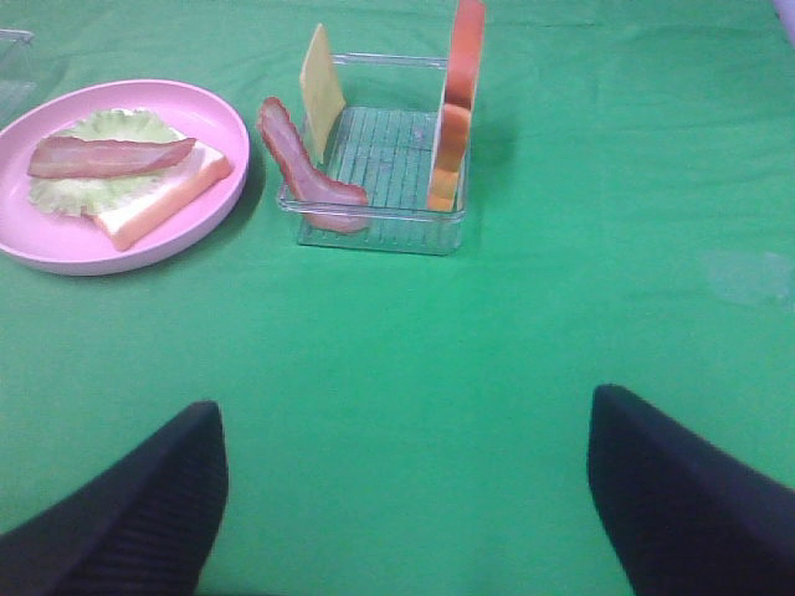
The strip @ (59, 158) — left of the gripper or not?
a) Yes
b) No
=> a)
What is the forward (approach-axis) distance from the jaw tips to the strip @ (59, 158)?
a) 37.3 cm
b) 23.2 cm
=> a)
